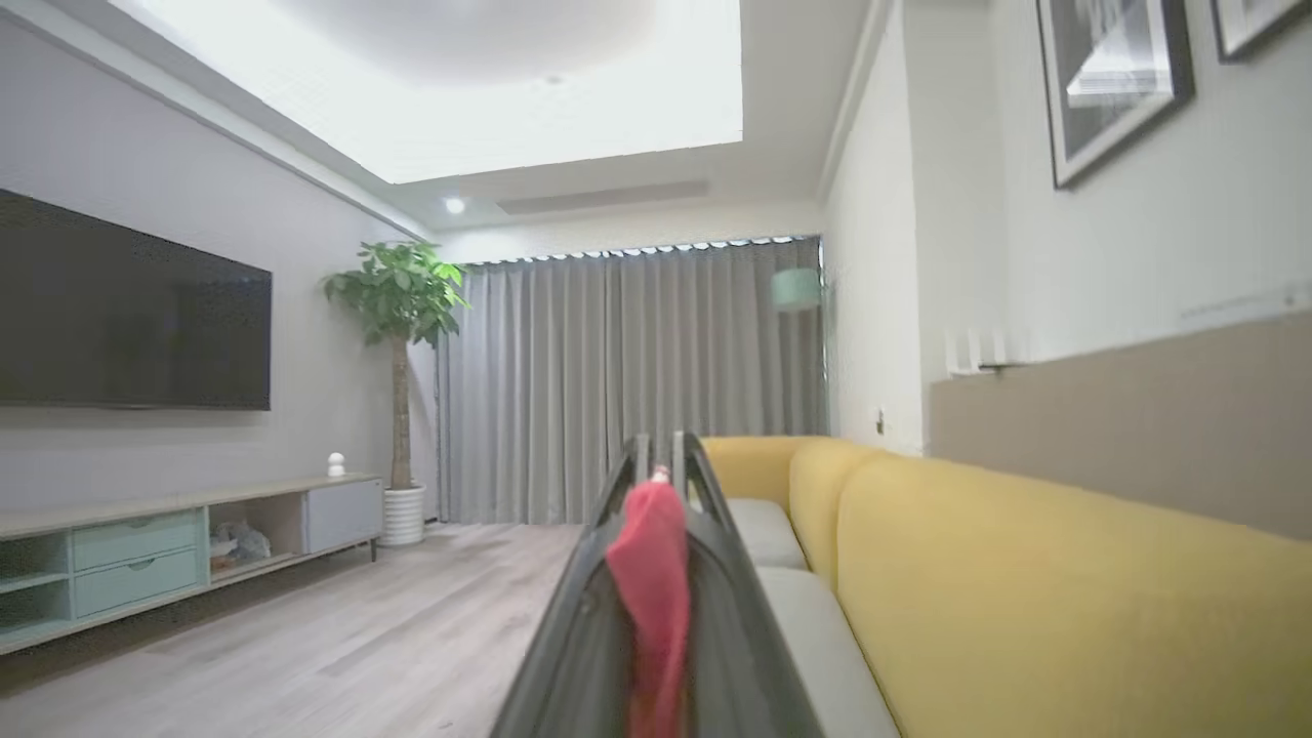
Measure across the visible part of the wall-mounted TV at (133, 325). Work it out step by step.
Real span ≈ 69.2 cm
Edges: (132, 407), (136, 231)
Span in pixels = √((136 − 132)² + (407 − 231)²) = 176 px
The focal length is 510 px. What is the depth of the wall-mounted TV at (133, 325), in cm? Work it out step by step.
Distance = focal length × real span ÷ span in pixels = 510 × 69.2 ÷ 176 = 200.5 cm
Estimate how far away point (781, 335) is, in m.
3.426
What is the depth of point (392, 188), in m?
3.209
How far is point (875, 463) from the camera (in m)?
1.265
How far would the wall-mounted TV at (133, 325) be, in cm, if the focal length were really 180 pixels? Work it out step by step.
Distance = focal length × real span ÷ span in pixels = 180 × 69.2 ÷ 176 = 70.8 cm
